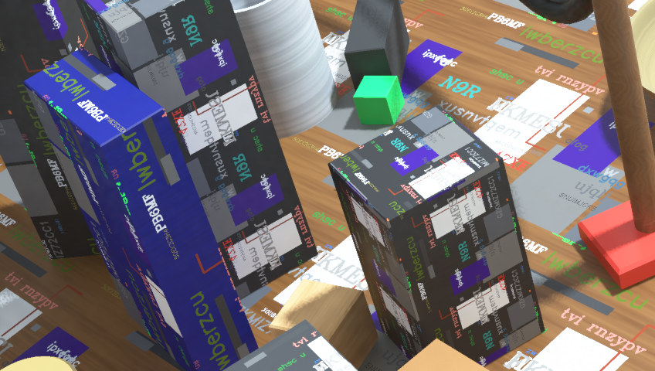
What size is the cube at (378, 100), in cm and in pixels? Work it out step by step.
True size ~ 3.2 cm
Endpoints: (378, 76), (378, 124)
Size in the image = 124 - 76 = 48 px
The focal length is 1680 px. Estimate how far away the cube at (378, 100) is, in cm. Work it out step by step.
Distance from the camera = focal length * true size / size in the image = 1680 * 3.2 / 48 = 112.0 cm
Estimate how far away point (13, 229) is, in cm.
114.3
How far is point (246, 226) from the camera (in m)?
1.001
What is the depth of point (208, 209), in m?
0.982
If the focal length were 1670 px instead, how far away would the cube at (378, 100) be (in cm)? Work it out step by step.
Distance from the camera = focal length * true size / size in the image = 1670 * 3.2 / 48 = 111.3 cm
